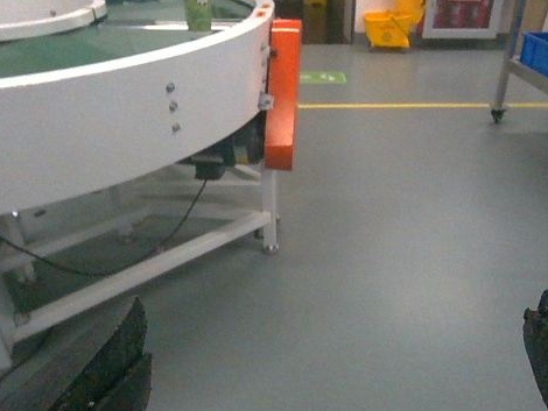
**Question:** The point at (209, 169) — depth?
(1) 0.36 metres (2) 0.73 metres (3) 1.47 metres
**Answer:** 3

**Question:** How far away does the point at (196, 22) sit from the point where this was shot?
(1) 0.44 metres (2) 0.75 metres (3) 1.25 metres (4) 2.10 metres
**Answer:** 3

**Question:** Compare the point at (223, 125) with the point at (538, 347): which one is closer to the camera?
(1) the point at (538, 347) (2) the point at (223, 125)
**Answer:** 1

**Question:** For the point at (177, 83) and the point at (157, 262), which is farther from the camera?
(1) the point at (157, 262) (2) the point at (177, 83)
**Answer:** 1

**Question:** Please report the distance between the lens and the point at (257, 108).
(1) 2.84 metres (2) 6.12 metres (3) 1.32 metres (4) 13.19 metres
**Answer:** 3

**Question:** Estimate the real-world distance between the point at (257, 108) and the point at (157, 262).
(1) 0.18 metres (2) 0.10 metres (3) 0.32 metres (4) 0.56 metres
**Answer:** 4

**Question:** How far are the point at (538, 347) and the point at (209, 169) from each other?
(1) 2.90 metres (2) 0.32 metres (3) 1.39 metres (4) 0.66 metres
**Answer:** 3

